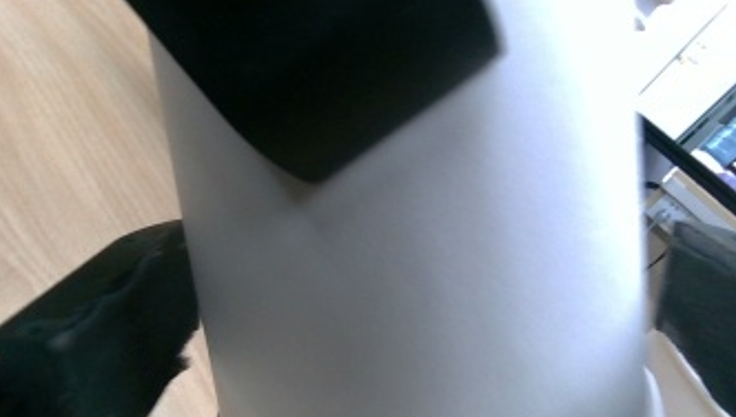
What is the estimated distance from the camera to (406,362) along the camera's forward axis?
0.056 meters

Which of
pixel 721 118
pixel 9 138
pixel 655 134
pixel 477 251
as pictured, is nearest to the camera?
pixel 477 251

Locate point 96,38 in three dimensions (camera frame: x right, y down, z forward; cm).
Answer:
(-18.0, -11.3, 32.6)

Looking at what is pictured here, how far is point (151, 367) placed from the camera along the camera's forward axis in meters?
0.072

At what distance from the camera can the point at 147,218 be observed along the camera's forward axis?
235mm

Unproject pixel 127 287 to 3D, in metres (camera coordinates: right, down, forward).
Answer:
(-0.033, 0.011, 0.068)

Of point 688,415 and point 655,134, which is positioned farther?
point 655,134

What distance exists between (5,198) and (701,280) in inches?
9.32

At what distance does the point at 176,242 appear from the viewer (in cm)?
8.1

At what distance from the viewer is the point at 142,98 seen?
1.000ft

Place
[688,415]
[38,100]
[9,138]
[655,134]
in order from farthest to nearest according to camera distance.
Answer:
[655,134], [38,100], [9,138], [688,415]

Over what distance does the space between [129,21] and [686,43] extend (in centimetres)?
491.3

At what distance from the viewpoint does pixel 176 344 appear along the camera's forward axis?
7.8 cm

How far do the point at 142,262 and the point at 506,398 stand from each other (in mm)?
54

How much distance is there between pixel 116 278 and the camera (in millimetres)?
68

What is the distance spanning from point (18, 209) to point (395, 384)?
204 mm

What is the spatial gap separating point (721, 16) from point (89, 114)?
5056 mm

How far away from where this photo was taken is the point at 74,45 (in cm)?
30.6

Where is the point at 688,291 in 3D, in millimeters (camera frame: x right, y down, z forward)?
(52, 14, 76)

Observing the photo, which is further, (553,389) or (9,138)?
(9,138)

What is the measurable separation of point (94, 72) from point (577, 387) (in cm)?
32.4

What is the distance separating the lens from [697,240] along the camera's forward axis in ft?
0.254
